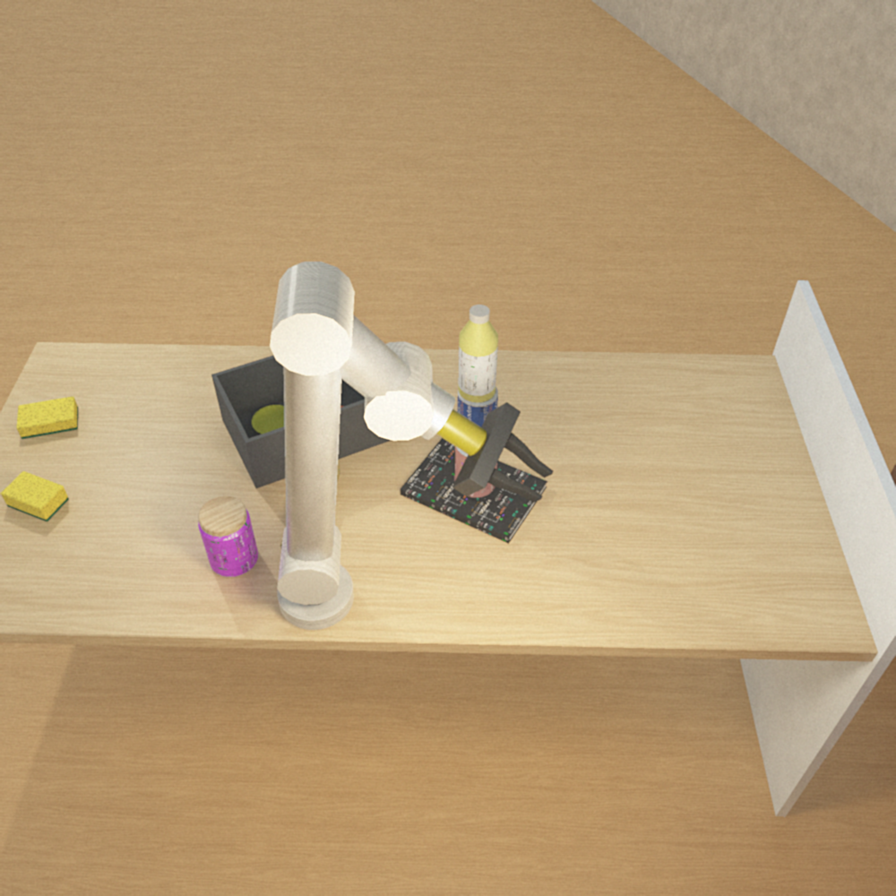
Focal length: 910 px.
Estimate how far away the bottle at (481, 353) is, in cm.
142.6
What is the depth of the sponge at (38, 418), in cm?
165.6
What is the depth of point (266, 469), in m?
1.636
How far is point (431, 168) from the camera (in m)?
3.668
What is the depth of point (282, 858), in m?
1.801
